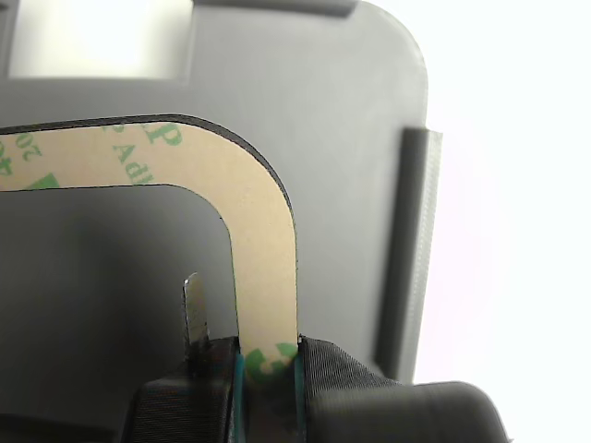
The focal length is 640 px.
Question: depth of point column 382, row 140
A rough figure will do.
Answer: Its depth is about 0.22 metres.

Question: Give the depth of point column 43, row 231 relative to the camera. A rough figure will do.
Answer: About 0.20 metres.

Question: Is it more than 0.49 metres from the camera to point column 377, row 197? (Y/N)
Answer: N

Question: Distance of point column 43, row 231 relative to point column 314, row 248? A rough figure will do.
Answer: Estimated: 0.10 metres.

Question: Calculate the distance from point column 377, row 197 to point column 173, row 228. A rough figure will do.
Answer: Looks like 0.07 metres.

